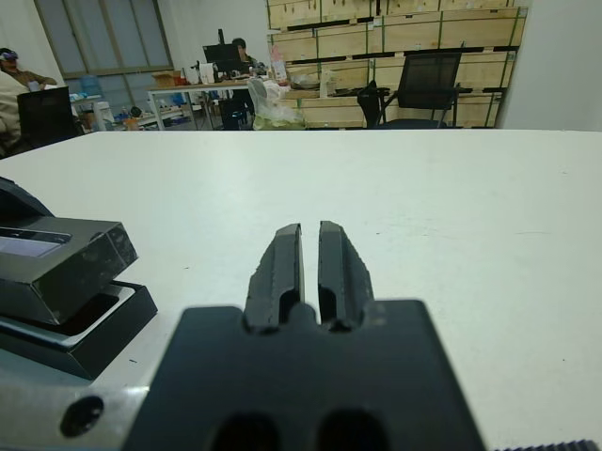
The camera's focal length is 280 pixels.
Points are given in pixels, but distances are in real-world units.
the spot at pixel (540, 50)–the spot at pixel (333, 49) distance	1.500 m
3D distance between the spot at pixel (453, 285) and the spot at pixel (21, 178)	0.658 m
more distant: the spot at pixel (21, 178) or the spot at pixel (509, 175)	the spot at pixel (21, 178)
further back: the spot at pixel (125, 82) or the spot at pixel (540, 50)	the spot at pixel (125, 82)
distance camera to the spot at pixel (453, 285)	0.181 m
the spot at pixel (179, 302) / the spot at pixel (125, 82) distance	5.195 m
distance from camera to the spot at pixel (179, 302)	0.184 m
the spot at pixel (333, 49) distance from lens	2.389 m
